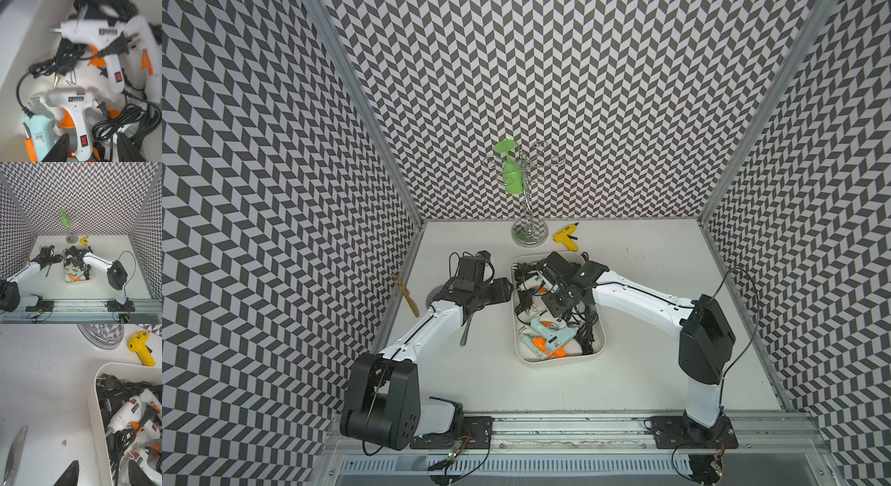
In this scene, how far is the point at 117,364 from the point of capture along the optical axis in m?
0.171

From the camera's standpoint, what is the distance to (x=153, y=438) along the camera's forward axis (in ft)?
0.669

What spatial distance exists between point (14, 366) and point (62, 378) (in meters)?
0.087

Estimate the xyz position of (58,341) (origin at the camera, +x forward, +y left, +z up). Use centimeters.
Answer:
(24.4, 5.2, 14.5)

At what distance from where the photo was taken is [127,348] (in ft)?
1.004

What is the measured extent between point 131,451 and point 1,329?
0.373 meters

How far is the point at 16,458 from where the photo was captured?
0.171 meters

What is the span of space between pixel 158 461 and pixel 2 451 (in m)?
0.319

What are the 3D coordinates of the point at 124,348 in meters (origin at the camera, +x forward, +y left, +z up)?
(0.302, -0.153, 0.185)

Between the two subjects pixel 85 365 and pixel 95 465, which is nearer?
pixel 95 465

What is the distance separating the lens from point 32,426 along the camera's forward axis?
0.186m

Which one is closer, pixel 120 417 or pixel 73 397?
pixel 120 417

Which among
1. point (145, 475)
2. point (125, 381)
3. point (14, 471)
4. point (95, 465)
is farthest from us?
point (125, 381)

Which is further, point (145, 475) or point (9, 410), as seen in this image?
point (9, 410)

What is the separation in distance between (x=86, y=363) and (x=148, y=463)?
28.8 cm

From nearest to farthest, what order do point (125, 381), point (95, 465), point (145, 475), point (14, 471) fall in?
point (145, 475) → point (14, 471) → point (95, 465) → point (125, 381)

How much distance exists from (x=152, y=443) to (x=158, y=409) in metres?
0.090

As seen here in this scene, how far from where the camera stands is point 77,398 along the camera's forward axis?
217 millimetres

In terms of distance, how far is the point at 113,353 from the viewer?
28.2 centimetres

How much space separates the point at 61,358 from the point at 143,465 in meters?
0.302

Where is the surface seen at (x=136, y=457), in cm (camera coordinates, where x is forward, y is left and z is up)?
(19.1, -13.2, -11.7)

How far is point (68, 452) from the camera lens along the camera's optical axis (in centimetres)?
18.7

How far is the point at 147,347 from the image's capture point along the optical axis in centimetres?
31.3
